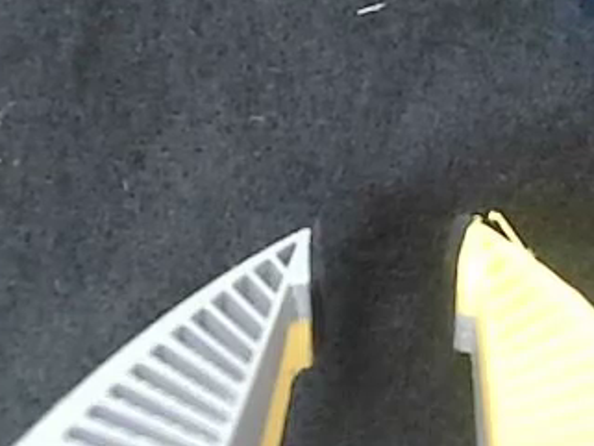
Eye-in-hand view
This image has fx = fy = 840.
<question>What depth would a depth sensor at the camera report for the spot at pixel column 385, row 265 in cm?</question>
<answer>Around 13.5 centimeters.</answer>
<question>Give me the range from the camera to the spot at pixel column 583, row 365. [cm]</question>
<answer>Around 9.6 centimeters.</answer>
<question>Which lies at the greater depth: the spot at pixel column 530, row 348 or the spot at pixel column 330, row 419?</question>
<answer>The spot at pixel column 330, row 419.</answer>
<question>How far does the spot at pixel column 504, row 322 lie from the point of view of this shot in cm?</question>
<answer>Around 10.5 centimeters.</answer>
<question>need distance the spot at pixel column 180, row 93 to the spot at pixel column 504, row 322
[cm]</question>
<answer>Around 6.2 centimeters.</answer>
<question>how far the spot at pixel column 330, row 419 from the spot at pixel column 530, row 348
[cm]</question>
<answer>Around 4.8 centimeters.</answer>
